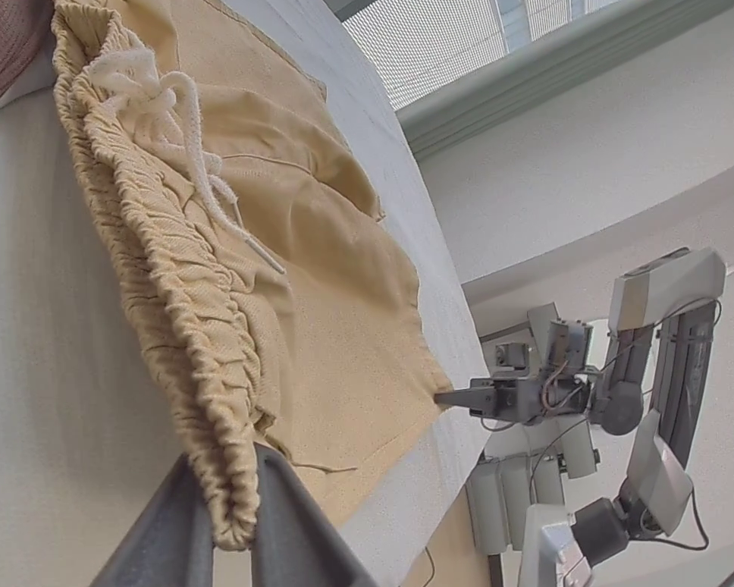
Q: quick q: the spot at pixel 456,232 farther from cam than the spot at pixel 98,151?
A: Yep.
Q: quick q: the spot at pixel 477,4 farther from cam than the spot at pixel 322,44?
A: Yep.
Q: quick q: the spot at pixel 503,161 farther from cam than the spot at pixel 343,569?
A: Yep.
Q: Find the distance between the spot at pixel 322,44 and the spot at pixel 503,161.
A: 167 cm.
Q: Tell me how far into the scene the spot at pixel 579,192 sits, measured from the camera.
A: 204 cm.
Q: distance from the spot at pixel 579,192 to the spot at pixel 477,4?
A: 106 cm.
